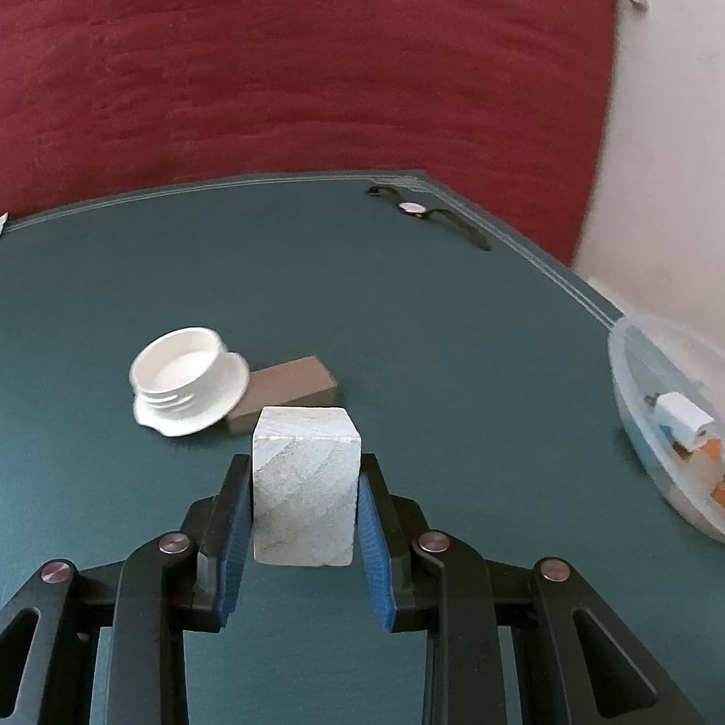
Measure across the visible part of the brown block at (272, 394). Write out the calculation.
Real size ≈ 5.4 cm
Endpoints: (234, 407), (332, 376)
Size in the image = √((332 − 234)² + (407 − 376)²) = 103 px
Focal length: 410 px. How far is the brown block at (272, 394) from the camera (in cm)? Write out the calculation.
Depth = focal length × real size / size in the image = 410 × 5.4 / 103 = 21.5 cm
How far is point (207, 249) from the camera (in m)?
0.35
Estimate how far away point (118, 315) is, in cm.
27.5
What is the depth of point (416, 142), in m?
0.56
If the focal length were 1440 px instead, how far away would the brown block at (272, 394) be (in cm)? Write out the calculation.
Depth = focal length × real size / size in the image = 1440 × 5.4 / 103 = 75.5 cm
